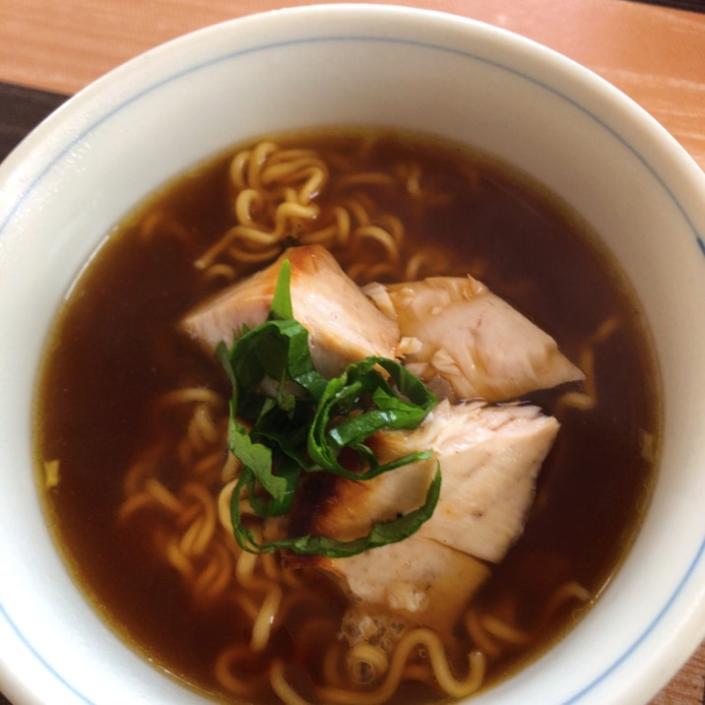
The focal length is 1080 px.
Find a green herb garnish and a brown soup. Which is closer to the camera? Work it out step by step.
Green herb garnish: pixel (314, 426), depth ≈ 18.5 cm
Brown soup: pixel (178, 445), depth ≈ 21.2 cm
Compare the depths: 18.5 < 21.2
Answer: green herb garnish
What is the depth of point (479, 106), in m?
0.208
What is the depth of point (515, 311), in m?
0.213
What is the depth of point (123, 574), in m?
0.202
